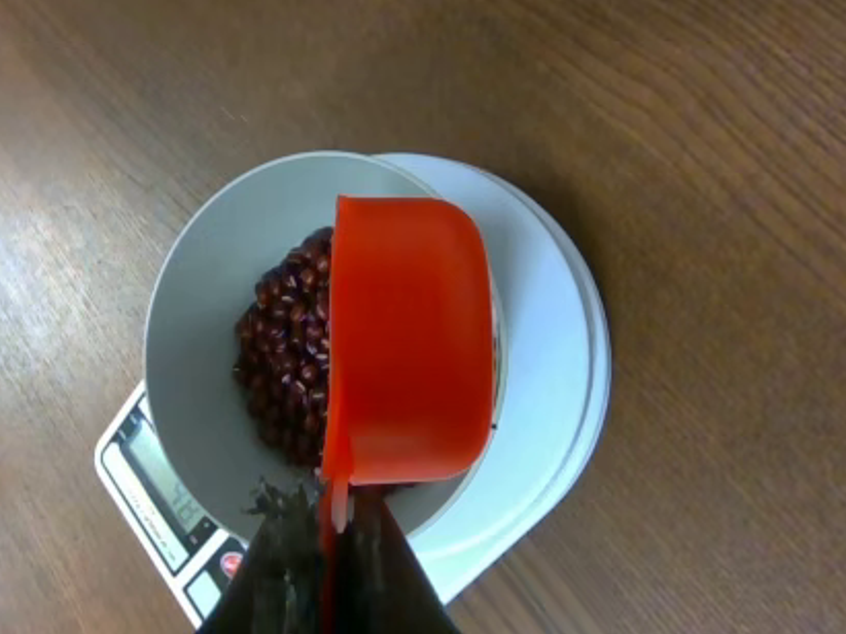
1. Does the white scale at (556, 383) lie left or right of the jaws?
right
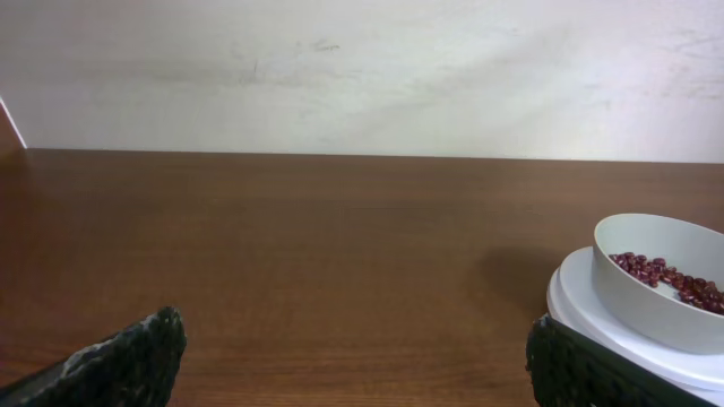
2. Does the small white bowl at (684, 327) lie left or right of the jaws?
right
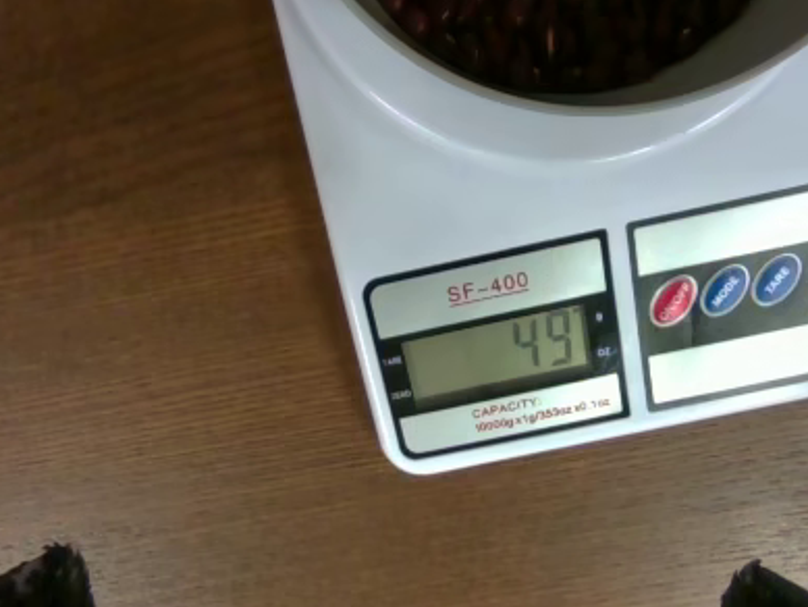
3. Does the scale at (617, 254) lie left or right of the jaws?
right
